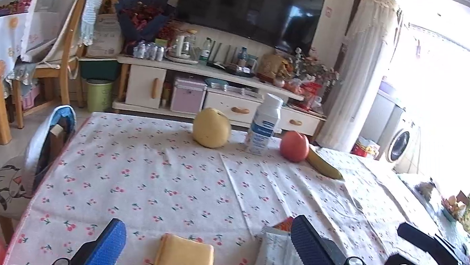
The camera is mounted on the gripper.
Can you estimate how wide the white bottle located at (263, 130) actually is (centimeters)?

Around 5.7 centimeters across.

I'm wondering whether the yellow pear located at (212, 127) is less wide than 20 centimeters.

yes

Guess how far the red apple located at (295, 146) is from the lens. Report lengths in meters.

The red apple located at (295, 146) sits about 0.458 meters away.

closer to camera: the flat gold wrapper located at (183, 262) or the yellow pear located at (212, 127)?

The flat gold wrapper is closest.

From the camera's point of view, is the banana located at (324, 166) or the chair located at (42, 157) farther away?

It would be the banana.

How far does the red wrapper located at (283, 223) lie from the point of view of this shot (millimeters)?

I'd estimate 269 millimeters.

